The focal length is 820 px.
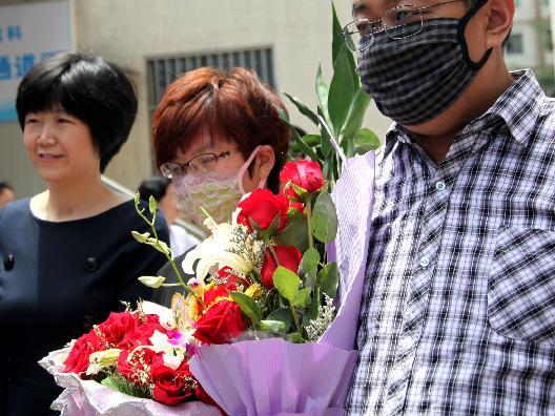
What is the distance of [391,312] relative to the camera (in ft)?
4.83

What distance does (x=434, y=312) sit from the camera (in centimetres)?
141

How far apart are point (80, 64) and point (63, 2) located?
20.3 feet

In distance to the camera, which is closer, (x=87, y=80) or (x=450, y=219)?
(x=450, y=219)

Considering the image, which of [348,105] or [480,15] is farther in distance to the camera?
[348,105]

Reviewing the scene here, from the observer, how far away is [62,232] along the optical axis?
84.1 inches

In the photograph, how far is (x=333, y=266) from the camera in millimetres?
1546

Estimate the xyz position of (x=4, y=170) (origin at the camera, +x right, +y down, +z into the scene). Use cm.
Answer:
(-271, -37, 803)

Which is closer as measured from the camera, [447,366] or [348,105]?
[447,366]

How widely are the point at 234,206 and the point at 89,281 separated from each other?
0.43 meters

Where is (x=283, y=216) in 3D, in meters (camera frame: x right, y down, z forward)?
(0.01, 0.02, 1.55)

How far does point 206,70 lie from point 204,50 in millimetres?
6381

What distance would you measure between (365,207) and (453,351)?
0.33 m

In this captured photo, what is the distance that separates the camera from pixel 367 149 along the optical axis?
6.48ft

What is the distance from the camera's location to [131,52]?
27.4ft

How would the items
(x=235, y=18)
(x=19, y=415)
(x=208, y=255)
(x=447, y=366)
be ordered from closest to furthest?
(x=447, y=366) → (x=208, y=255) → (x=19, y=415) → (x=235, y=18)

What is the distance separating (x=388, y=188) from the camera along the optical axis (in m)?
1.62

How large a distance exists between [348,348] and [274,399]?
0.54 feet

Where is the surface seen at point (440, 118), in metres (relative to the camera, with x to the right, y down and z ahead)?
(0.30, -0.16, 1.51)

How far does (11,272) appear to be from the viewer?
7.01 ft

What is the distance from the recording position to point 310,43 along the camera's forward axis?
8091mm

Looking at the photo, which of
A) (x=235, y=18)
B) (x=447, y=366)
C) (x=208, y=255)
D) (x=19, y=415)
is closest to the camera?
(x=447, y=366)

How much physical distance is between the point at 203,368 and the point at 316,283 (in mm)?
262
